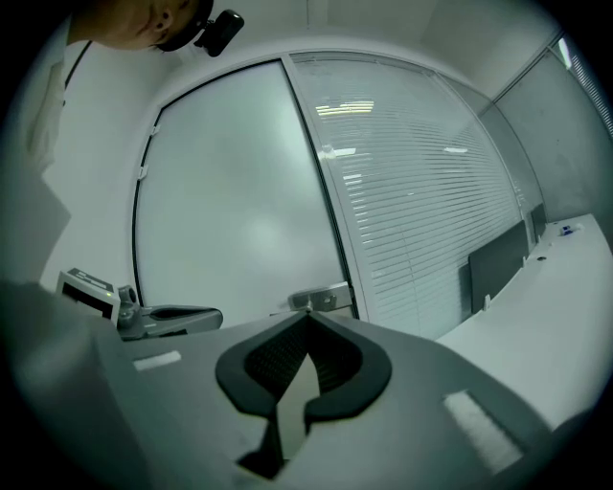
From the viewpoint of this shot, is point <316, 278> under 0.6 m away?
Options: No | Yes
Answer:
Yes
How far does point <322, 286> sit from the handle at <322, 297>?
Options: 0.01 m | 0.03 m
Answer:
0.03 m
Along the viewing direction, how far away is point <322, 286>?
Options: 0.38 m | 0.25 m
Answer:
0.38 m
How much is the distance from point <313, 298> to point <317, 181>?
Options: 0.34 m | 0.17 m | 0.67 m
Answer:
0.34 m
